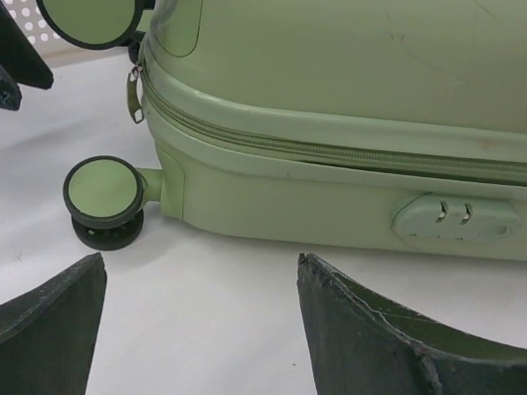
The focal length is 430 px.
Would the zip near (401, 162) have to shift to the right or to the left to be centred horizontally in the shot? Answer in JSON.
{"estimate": "left"}

Which side of the image should the small lock plate near (442, 217) move toward to become horizontally centred? Answer in JSON.
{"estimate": "left"}

In this photo, which way must the small lock plate near (442, 217) travel vertically to reach the sage-green suitcase near (384, 109): up or down? Answer in JSON.
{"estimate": "up"}

Imagine sliding the zip near (401, 162) to where the sage-green suitcase near (384, 109) is: how far left/right, up/down and forward/back does it go, by the camera's axes? (Unit: metres) Positive means right and up and forward. Answer in JSON.
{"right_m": -0.018, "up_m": 0.026, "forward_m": -0.020}

